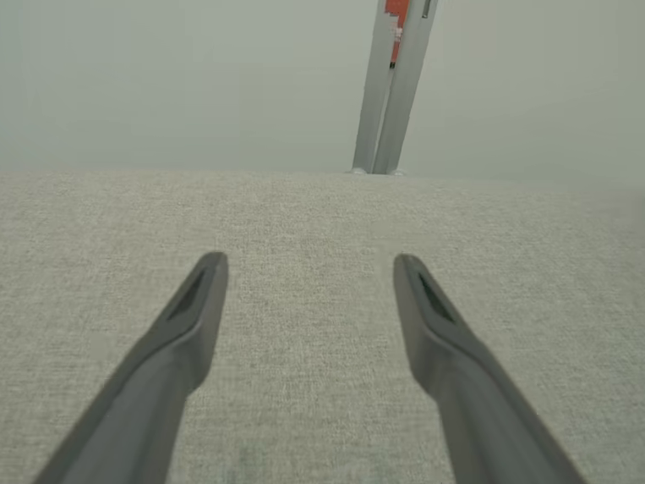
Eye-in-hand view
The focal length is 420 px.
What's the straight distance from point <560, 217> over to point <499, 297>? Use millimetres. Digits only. 137
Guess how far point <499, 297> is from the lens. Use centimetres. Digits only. 22.9
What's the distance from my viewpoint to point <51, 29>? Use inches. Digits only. 19.9
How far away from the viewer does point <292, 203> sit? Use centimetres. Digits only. 29.8
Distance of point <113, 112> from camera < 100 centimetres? yes
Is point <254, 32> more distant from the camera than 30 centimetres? yes
